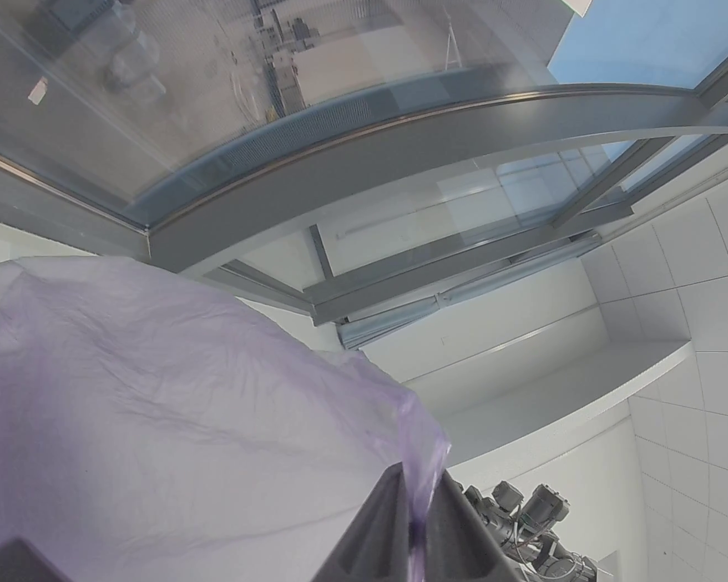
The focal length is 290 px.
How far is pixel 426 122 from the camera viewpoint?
0.59 metres

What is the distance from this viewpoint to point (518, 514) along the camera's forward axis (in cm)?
31.0

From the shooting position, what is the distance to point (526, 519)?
0.979 feet

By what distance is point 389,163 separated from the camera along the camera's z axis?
57.7 centimetres

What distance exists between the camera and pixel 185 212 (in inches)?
24.76

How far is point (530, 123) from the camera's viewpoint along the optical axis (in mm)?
546

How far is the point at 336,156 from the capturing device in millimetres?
596

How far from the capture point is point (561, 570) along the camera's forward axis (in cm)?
24.3
